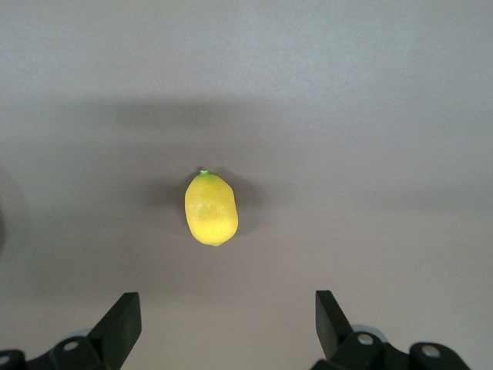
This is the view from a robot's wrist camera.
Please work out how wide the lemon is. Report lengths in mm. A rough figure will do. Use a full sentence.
The estimated width of the lemon is 59mm.
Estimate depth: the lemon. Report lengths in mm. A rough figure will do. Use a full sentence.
The depth at the lemon is 332mm.
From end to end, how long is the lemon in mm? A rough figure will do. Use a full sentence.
The length of the lemon is about 91mm.
